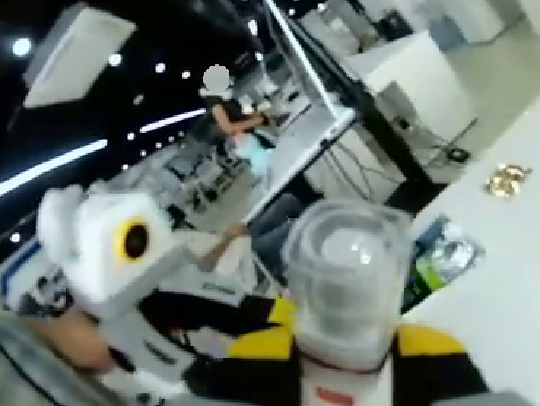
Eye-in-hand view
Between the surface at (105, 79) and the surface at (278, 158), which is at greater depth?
The surface at (105, 79).
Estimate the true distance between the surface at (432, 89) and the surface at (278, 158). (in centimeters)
150.0 cm.
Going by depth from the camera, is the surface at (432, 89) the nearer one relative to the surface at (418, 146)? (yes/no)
Yes.
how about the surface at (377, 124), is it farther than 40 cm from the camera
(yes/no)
Yes.
